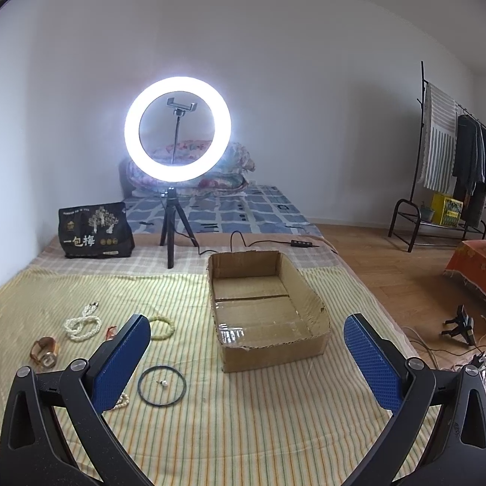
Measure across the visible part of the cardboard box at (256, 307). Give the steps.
Real size: about 19.2 cm
Endpoints: (213, 315), (318, 296)
Size in the image = sqrt((318 - 213)^2 + (315 - 296)^2) = 107 px
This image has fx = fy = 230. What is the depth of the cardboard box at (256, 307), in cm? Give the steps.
Depth = focal length * real size / size in the image = 230 * 19.2 / 107 = 41.3 cm
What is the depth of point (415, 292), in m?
1.058
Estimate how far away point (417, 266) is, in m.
1.329
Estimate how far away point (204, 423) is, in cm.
22.3
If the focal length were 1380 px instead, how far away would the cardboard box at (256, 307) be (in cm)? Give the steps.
Depth = focal length * real size / size in the image = 1380 * 19.2 / 107 = 247.6 cm
